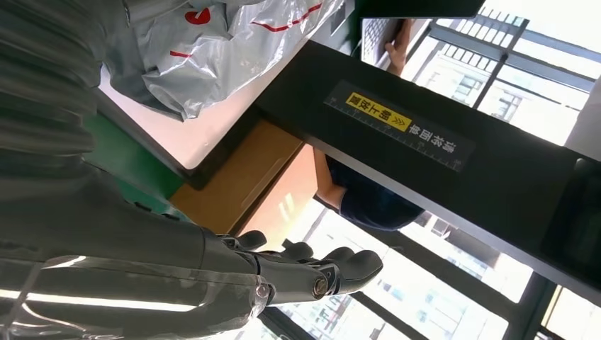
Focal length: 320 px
Q1. i need the depth for the spot at pixel (271, 139)
No need to be exact. Say it as you would aloud.
A1. Four hundred sixty-eight millimetres

Q2. Between the spot at pixel (491, 200) and the spot at pixel (176, 210), which is further from where the shot was taken?
A2. The spot at pixel (176, 210)

Q3. So is the spot at pixel (315, 57) further from the camera than 300 millimetres, would you say? (yes/no)
A3. Yes

Q4. Could you estimate how far the spot at pixel (174, 56) is from the camera? No need to be exact. Say it as you would aloud.
A4. Two hundred fifty-four millimetres

Q5. The spot at pixel (573, 187) and the spot at pixel (315, 57): distance? No need to be exact. Say it as you would aloud.
A5. Three hundred fifty-three millimetres

Q6. I'd like the distance from the camera to the spot at pixel (573, 187). No need to be exact. Say it as you would aloud.
A6. Three hundred forty-nine millimetres

Q7. From where this photo was taken, how far away is the spot at pixel (496, 173)? No need to be exact. Say it as you would aloud.
A7. Three hundred seventy millimetres

Q8. what's the real distance the spot at pixel (271, 139) to the spot at pixel (491, 200)
No need to be exact. Say it as you would aloud.
A8. Two hundred ninety-four millimetres

